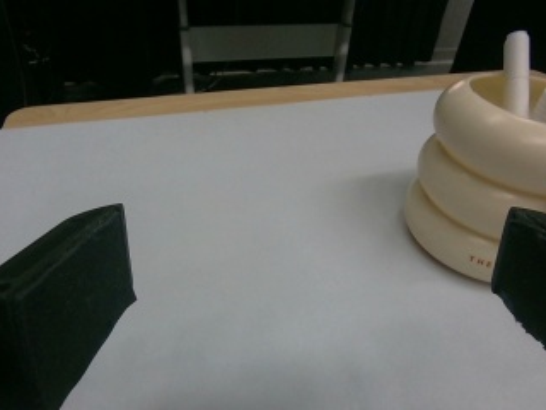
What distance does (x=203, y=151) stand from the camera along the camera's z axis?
0.323m

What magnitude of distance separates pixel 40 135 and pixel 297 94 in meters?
0.299

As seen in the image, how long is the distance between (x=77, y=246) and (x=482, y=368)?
190 millimetres

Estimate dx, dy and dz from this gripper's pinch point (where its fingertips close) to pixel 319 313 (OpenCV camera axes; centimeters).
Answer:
(1.4, 5.0, 8.5)

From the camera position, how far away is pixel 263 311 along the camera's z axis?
197 millimetres

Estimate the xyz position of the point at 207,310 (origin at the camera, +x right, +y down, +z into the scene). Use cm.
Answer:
(-3.5, 5.6, 19.7)

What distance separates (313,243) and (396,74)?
243.4 cm

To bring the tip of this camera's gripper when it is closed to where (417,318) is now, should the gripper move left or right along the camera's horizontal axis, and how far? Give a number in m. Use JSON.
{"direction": "right", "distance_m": 0.067}

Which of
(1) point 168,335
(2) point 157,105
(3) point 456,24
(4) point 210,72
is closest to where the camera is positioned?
(1) point 168,335

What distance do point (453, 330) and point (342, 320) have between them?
0.059 meters

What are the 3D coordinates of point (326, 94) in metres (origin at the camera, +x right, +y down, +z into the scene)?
(0.071, -0.146, 0.493)

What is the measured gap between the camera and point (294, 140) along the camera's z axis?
0.347 meters

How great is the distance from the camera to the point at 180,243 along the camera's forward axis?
0.234 metres

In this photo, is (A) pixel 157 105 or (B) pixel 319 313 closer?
(B) pixel 319 313

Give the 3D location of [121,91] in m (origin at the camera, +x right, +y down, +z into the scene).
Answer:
(-0.691, -0.519, 1.700)

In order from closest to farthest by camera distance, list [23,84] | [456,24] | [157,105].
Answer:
[157,105] → [23,84] → [456,24]

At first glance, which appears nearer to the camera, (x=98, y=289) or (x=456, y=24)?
(x=98, y=289)

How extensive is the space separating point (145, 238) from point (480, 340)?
0.200 m

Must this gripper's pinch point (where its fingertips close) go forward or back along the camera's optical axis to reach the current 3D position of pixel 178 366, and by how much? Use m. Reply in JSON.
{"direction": "forward", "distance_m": 0.058}

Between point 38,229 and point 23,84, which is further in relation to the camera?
point 23,84

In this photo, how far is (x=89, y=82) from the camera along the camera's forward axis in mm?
1735

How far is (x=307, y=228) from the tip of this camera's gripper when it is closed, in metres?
0.139

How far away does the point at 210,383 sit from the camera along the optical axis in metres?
0.166

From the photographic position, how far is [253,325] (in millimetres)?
191

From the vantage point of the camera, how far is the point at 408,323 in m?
0.196

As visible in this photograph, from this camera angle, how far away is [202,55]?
1.654 metres

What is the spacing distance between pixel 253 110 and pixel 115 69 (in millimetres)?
1510
